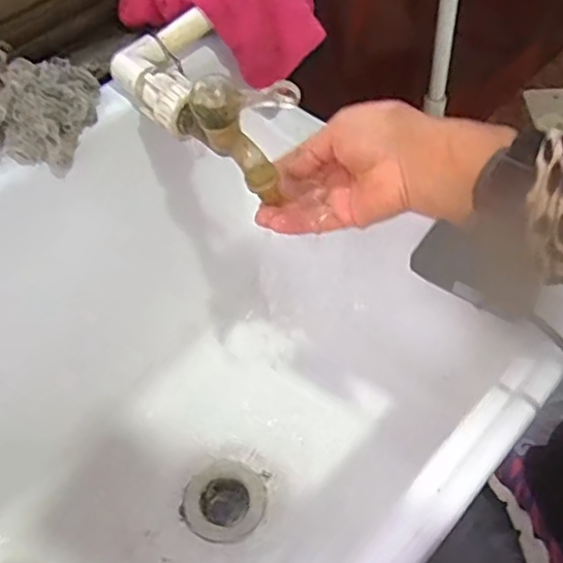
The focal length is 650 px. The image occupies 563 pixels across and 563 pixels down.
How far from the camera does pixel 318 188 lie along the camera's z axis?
0.48 metres

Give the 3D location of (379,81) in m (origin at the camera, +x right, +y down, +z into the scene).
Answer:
(0.173, -0.352, 1.177)

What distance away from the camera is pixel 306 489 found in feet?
2.13

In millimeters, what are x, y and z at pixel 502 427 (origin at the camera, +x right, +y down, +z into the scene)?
(143, 95, 414)

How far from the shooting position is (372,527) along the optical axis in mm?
620

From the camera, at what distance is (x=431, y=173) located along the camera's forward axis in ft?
1.35

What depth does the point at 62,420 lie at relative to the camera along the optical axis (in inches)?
24.68

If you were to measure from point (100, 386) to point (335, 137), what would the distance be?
1.186 ft

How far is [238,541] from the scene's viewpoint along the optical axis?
0.62m

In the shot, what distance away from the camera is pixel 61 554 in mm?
592

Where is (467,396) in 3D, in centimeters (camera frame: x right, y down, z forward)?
(18.7, 11.6, 64.5)

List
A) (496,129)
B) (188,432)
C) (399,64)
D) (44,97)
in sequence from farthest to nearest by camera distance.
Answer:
(399,64) > (188,432) > (44,97) > (496,129)

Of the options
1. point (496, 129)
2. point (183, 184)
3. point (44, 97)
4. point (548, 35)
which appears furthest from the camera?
point (548, 35)

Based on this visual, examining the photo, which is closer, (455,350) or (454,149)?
(454,149)

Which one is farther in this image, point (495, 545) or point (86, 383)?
point (495, 545)

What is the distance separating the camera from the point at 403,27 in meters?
1.12

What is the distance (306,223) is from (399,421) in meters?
0.30

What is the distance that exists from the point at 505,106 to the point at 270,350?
90.7 centimetres

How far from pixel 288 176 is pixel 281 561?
36.6 centimetres

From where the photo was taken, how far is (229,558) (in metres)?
0.61

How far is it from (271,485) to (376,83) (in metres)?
0.79

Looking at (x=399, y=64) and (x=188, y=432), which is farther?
(x=399, y=64)

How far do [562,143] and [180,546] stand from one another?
1.616 feet
